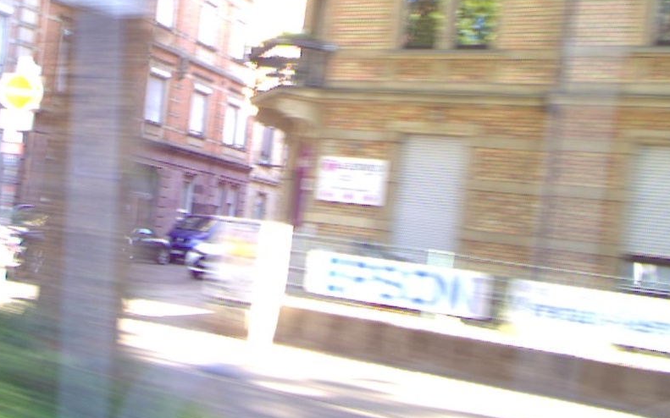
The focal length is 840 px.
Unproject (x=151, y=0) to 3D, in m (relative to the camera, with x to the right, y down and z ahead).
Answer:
(-1.00, -1.10, 4.52)

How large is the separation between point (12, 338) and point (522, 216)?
12379 millimetres

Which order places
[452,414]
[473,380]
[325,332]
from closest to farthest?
[452,414], [473,380], [325,332]

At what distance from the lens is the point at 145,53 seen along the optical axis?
4.55 m

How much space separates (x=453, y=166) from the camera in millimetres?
16343

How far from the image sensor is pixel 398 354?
9741 mm

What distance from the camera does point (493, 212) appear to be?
15800 mm

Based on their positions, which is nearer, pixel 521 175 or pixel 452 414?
pixel 452 414

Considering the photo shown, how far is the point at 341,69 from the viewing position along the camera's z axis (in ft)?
56.3

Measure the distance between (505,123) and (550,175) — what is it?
126cm

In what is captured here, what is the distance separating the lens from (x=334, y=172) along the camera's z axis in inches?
671

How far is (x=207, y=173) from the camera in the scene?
38.7 metres

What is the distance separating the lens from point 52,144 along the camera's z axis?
447 centimetres

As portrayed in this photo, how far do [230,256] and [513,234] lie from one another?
274 inches

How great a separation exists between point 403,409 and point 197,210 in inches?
1254

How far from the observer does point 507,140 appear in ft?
51.8

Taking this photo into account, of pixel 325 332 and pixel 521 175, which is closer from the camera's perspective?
pixel 325 332

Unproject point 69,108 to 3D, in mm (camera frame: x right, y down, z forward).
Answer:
(-1445, -528, 4412)

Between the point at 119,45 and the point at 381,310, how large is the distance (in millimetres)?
7931

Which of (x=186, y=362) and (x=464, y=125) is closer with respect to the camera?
(x=186, y=362)

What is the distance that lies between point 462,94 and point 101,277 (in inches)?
492

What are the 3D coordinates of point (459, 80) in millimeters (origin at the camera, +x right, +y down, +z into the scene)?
(2270, -2308, 16253)

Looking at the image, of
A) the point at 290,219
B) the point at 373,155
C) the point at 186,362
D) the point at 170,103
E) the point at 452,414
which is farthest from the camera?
the point at 170,103
